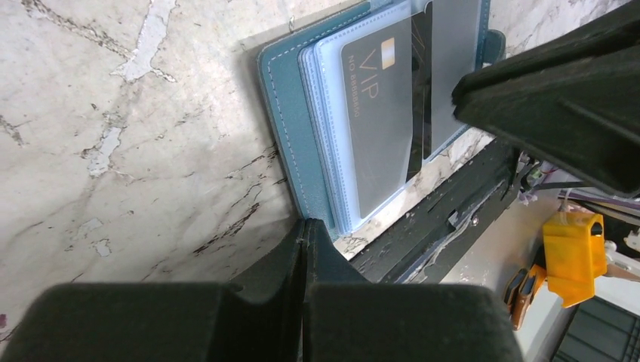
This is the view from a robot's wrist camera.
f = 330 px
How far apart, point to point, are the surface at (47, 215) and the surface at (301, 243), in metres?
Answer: about 0.070 meters
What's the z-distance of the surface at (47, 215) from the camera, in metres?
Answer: about 0.084 meters
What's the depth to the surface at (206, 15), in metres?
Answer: about 0.093 meters
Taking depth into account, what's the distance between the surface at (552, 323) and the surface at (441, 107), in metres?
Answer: about 2.672 meters
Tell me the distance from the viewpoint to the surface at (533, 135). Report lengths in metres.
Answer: about 0.136 meters
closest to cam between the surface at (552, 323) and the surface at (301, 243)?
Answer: the surface at (301, 243)
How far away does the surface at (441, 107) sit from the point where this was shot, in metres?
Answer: about 0.184 meters
